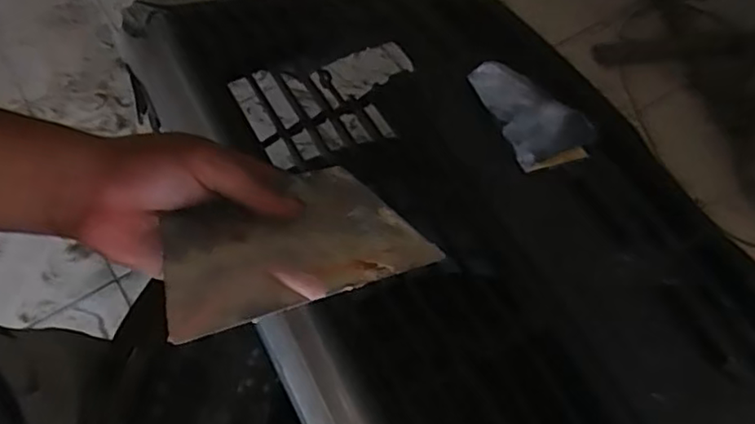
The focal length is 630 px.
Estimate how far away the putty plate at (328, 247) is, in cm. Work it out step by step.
Edge pixels: (168, 341), (445, 256)
True size: about 15.5 cm
Size in pixels = sqrt((445 - 168)^2 + (341 - 256)^2) = 290 px
Depth = focal length * true size / size in pixels = 630 * 15.5 / 290 = 33.7 cm
